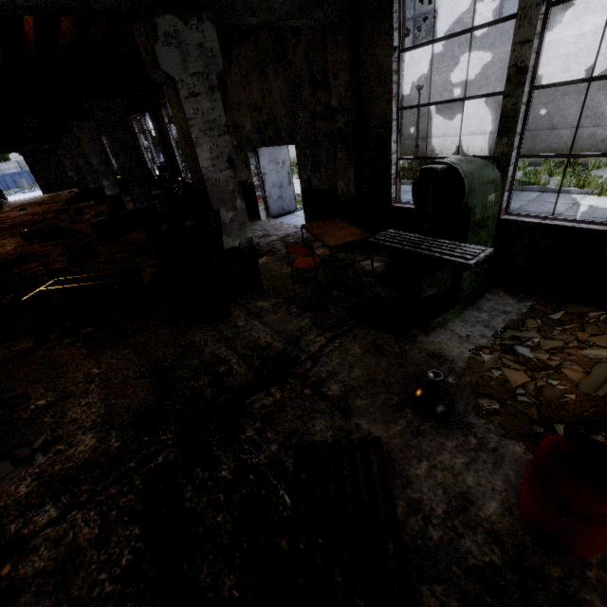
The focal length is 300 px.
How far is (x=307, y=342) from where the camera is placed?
166 inches

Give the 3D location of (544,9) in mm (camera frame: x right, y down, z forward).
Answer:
(2725, -3313, 3426)

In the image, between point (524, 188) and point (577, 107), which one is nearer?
point (524, 188)

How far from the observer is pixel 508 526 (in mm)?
2137

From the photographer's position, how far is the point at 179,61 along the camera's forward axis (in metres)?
3.71

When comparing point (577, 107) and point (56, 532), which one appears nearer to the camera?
point (56, 532)

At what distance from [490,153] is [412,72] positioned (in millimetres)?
5307

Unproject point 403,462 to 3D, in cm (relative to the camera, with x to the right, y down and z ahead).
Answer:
(87, 137, 262)

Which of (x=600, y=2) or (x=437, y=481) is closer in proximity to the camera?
(x=437, y=481)

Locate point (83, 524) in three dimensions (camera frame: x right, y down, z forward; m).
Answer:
(-1.84, 1.85, 2.55)

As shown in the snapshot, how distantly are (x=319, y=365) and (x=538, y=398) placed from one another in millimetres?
2256

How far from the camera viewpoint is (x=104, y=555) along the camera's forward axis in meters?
2.33

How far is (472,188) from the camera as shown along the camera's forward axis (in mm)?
3492

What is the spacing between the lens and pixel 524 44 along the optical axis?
11.7 feet

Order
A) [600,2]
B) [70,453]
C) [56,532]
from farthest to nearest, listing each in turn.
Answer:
1. [600,2]
2. [70,453]
3. [56,532]

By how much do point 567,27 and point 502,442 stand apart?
46.4ft

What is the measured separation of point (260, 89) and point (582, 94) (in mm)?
10871

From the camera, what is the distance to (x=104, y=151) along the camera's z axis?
2695 cm

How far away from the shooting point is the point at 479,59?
39.0 feet

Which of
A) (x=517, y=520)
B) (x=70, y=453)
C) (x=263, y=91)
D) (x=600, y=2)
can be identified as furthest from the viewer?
(x=600, y=2)

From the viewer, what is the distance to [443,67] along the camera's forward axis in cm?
1296

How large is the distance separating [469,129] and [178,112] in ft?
44.7

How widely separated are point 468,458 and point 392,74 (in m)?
5.54
